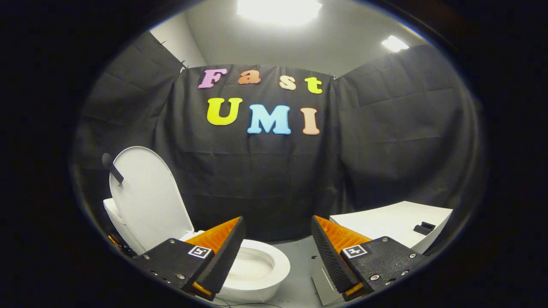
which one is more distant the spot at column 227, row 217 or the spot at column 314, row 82 The spot at column 314, row 82.
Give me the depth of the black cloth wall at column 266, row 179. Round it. Around 110 centimetres.
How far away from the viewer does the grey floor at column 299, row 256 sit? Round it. Around 83 centimetres.
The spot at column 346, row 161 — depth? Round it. Around 111 centimetres.
